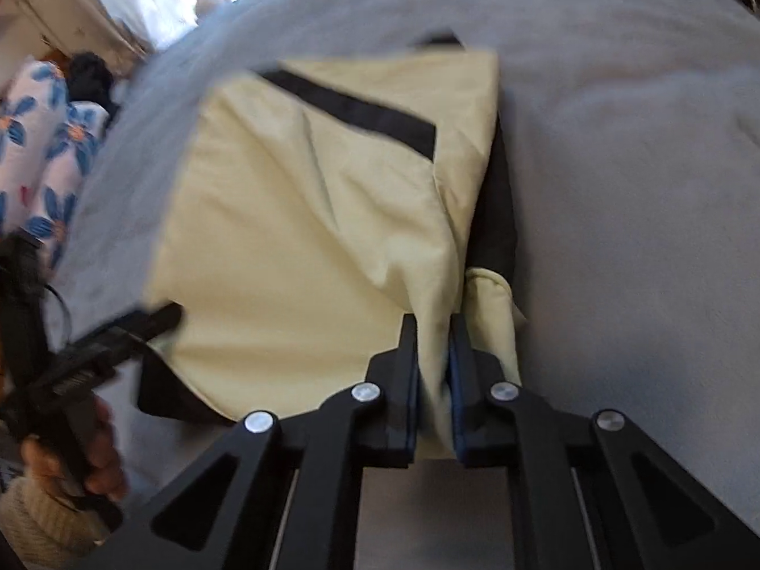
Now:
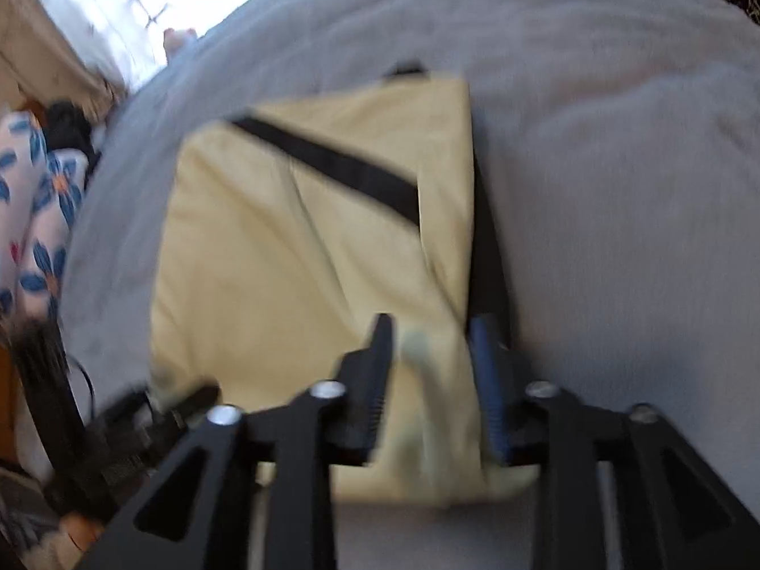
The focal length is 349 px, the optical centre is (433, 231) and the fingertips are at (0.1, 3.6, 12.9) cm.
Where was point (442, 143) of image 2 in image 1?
[467, 100]
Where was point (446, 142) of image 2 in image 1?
[471, 100]
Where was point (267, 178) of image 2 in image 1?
[291, 128]
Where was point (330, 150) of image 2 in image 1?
[354, 98]
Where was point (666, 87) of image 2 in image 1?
[690, 82]
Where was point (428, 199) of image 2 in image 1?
[445, 141]
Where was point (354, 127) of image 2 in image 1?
[382, 83]
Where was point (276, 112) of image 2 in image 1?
[306, 67]
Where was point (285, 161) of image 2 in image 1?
[309, 112]
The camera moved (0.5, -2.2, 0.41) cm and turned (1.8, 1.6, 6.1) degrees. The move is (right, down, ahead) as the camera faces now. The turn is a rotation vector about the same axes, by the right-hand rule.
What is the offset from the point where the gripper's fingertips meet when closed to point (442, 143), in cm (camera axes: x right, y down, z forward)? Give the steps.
Same point in image 1: (467, 100)
Lens distortion: too large to triangulate
Depth by eye ≈ 20.7 cm
Right of the camera ≈ 0.6 cm
Down from the camera ≈ -5.4 cm
From the fingertips = (right, down, depth) - fingertips = (0.6, -5.4, 20.7) - (0.1, 3.6, 12.9) = (0.5, -9.0, 7.8) cm
Between the fingers? no
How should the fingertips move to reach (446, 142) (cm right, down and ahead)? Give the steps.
Same point in image 1: (471, 100)
Lens distortion: too large to triangulate
Depth by eye ≈ 20.6 cm
Right of the camera ≈ 0.8 cm
Down from the camera ≈ -5.4 cm
From the fingertips = (right, down, depth) - fingertips = (0.8, -5.4, 20.6) - (0.1, 3.6, 12.9) = (0.7, -9.0, 7.7) cm
Between the fingers? no
